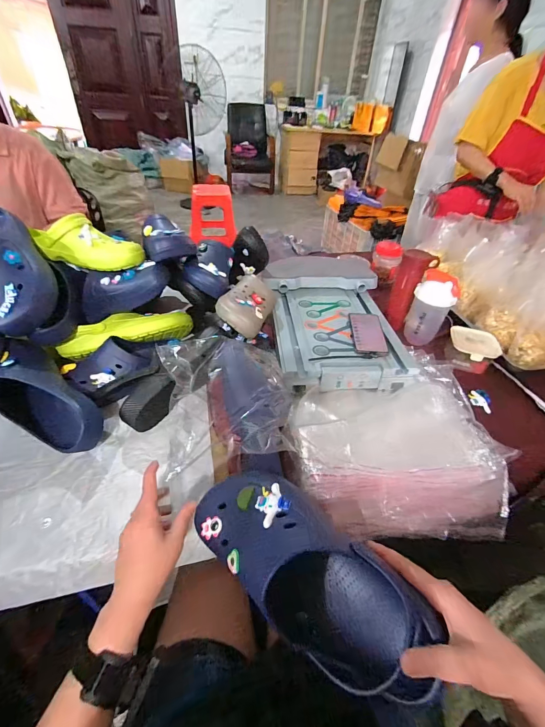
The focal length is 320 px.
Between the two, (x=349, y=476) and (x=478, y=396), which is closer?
(x=349, y=476)

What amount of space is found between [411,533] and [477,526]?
0.12 metres

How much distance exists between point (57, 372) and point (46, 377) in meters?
0.04

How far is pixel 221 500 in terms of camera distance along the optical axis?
1.407 feet

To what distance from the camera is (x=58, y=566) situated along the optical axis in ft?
1.51

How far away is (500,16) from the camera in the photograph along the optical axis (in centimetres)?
156.2

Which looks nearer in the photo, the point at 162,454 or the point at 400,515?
the point at 400,515

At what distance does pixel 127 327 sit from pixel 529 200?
1468 mm

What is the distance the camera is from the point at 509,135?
1313mm

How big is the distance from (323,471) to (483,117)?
1.50 meters

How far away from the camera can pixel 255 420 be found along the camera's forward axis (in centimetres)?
52.1

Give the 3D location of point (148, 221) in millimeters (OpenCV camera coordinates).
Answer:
(-303, -346, 783)

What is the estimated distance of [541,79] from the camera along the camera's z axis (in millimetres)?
1131

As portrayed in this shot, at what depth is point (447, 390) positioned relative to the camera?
697 millimetres

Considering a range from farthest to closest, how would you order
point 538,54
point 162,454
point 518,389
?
point 538,54, point 518,389, point 162,454

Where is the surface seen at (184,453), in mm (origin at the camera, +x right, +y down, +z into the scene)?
(-167, 172, 609)

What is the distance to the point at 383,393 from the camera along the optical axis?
72.2cm

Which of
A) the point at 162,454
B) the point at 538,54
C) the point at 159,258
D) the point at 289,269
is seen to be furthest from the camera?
the point at 538,54

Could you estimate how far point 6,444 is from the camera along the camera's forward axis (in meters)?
0.58

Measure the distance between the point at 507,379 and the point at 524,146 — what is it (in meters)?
1.13

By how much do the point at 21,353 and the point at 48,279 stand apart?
158mm

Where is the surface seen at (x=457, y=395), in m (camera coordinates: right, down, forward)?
(0.394, 0.069, 0.683)

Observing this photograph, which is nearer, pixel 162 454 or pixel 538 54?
pixel 162 454
